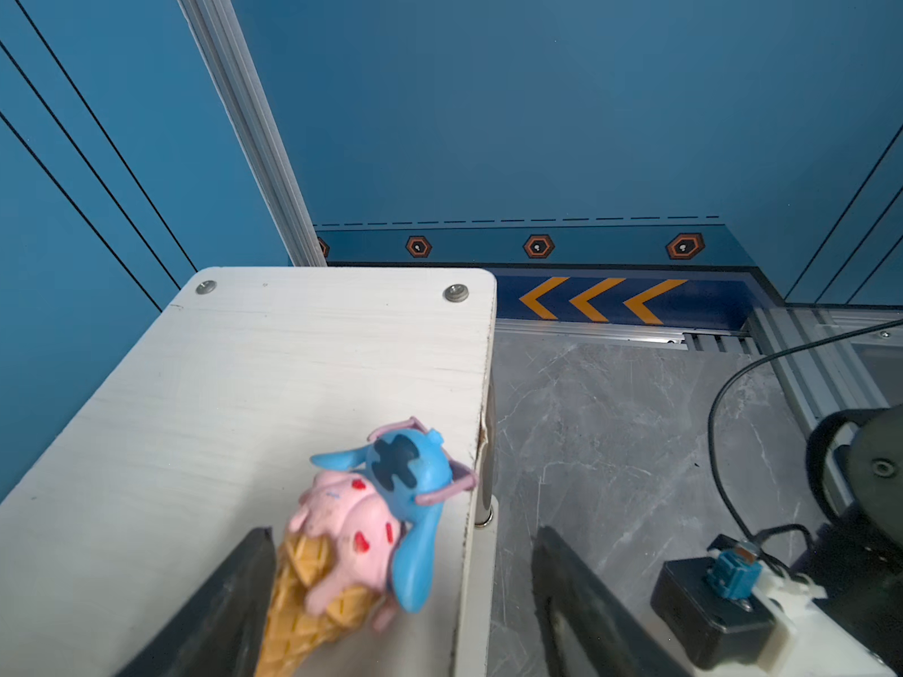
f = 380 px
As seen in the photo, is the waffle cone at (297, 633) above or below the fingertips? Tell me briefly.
The waffle cone at (297, 633) appears below the fingertips in the photo.

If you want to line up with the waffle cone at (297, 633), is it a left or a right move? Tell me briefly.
The waffle cone at (297, 633) is positioned to the gripper's left.

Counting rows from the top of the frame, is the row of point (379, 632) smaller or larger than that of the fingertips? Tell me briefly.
The row number is larger for point (379, 632).

